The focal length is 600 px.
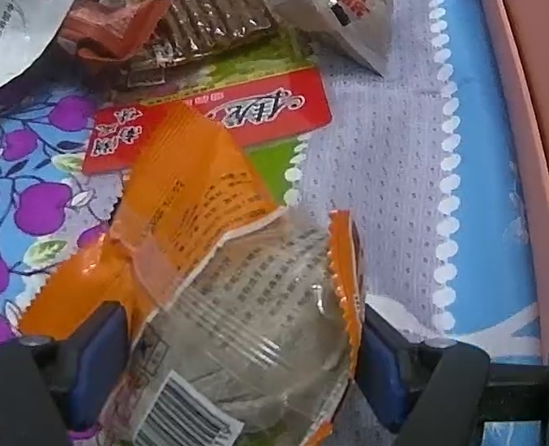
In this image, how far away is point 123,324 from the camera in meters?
0.122

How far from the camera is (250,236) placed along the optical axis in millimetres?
135

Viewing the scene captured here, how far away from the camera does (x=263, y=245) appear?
0.434 feet

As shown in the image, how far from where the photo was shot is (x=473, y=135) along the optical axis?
0.225m

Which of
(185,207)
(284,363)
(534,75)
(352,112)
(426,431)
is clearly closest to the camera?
(426,431)

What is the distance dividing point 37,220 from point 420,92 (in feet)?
0.535

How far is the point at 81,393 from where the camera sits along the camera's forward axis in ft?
0.303

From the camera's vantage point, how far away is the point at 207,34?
27.5 cm

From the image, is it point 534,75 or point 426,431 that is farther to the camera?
point 534,75

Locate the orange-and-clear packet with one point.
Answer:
(225, 312)

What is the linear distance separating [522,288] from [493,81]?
0.314ft

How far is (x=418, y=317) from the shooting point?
7.39 inches

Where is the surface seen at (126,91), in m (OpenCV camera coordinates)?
(-0.070, -0.062, 0.274)

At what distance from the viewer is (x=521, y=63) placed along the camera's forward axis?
21.1 cm

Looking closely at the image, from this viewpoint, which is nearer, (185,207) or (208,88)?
(185,207)

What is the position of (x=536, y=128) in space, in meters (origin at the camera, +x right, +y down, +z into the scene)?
(0.089, -0.030, 0.188)

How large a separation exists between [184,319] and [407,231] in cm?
10.5
